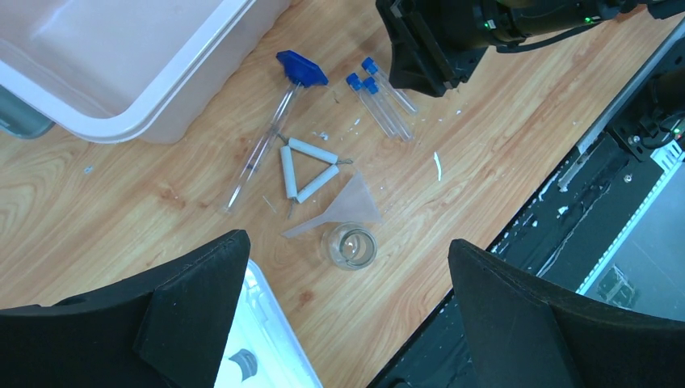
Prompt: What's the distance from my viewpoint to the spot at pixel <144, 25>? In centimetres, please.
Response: around 35.0 cm

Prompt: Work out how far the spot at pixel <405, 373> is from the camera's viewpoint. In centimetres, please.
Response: around 38.1 cm

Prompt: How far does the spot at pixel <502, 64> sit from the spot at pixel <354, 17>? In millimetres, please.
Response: around 194 mm

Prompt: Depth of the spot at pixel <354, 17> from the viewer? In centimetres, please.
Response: around 39.8 cm

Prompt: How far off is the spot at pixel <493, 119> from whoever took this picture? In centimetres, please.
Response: around 42.4 cm

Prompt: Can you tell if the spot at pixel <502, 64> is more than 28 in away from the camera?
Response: no

